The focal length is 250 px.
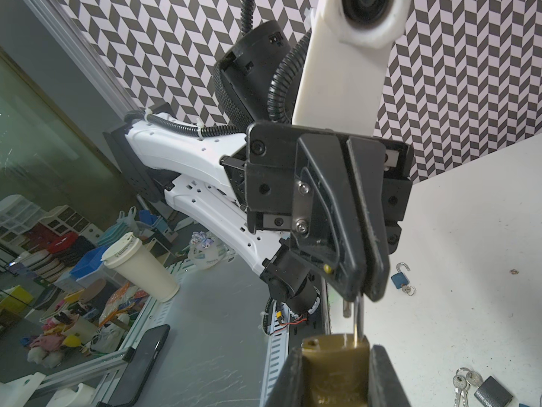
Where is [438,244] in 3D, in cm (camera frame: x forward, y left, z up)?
(42.2, -32.6, -7.3)

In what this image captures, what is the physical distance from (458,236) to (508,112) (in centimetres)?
38.1

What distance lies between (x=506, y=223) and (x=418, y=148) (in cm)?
28.5

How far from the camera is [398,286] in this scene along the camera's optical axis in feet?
1.307

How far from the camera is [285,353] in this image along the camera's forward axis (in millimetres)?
429

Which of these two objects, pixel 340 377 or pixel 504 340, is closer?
pixel 340 377

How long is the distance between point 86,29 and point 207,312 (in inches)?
23.12

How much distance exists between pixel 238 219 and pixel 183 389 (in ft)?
1.123

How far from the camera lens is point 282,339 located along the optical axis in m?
0.454

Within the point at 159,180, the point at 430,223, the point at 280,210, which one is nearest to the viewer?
the point at 280,210

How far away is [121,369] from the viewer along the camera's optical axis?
64.7cm

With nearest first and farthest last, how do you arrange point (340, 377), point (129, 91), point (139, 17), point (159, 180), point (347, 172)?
1. point (340, 377)
2. point (347, 172)
3. point (159, 180)
4. point (139, 17)
5. point (129, 91)

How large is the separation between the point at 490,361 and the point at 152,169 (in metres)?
0.535

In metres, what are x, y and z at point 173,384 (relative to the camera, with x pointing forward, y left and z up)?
(0.526, 0.187, -0.339)

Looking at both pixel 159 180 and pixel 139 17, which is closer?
pixel 159 180

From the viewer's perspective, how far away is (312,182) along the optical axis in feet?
0.352

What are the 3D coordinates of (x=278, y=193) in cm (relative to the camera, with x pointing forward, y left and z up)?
(14.6, -0.6, 0.5)

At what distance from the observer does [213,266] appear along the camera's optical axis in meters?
0.772

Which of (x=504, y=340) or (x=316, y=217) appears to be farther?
(x=504, y=340)

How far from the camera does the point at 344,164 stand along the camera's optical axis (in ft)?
0.354

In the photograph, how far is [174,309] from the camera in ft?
2.348

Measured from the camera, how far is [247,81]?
0.208m

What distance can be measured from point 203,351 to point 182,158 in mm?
392
